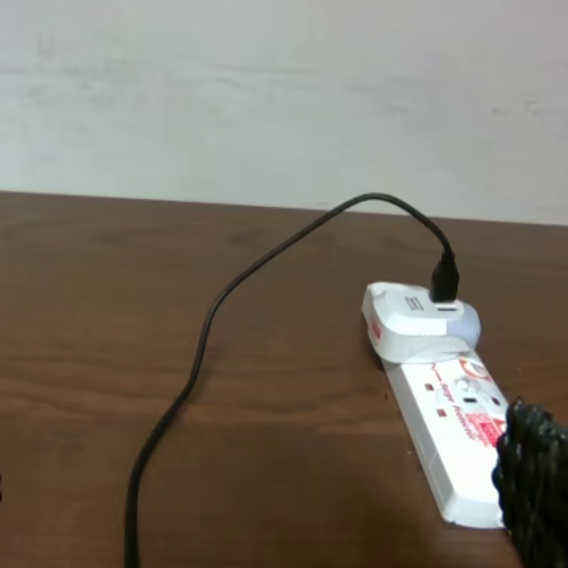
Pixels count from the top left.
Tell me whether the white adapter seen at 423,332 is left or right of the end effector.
right
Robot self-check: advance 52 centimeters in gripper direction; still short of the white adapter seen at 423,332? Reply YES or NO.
NO
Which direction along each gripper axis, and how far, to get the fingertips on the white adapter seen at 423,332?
12.0 centimeters right / 9.5 centimeters down / 21.5 centimeters forward
